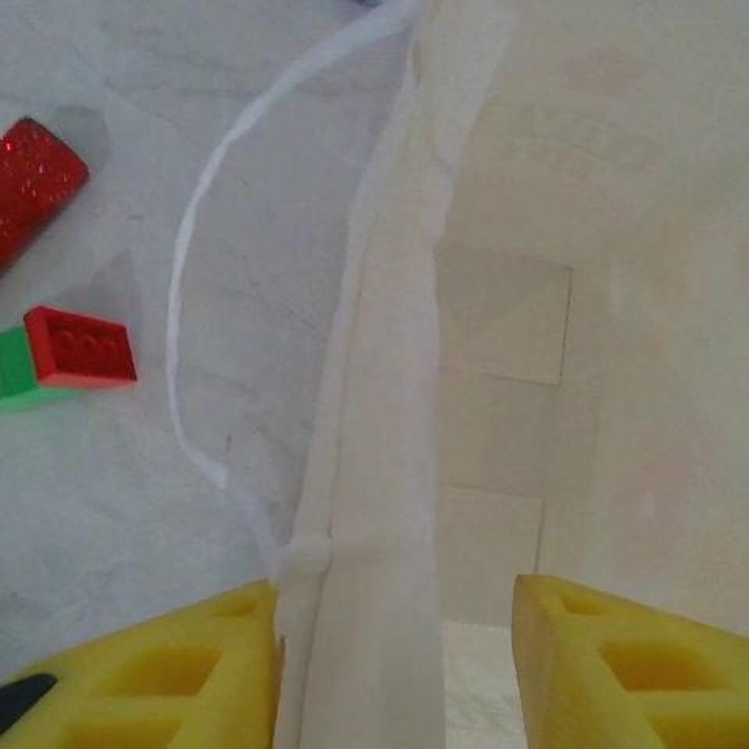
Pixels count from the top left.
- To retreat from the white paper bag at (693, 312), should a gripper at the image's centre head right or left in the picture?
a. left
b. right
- a
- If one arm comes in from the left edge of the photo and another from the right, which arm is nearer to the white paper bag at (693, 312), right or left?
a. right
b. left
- a
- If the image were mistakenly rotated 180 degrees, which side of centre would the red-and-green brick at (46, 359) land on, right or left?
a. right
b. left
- a
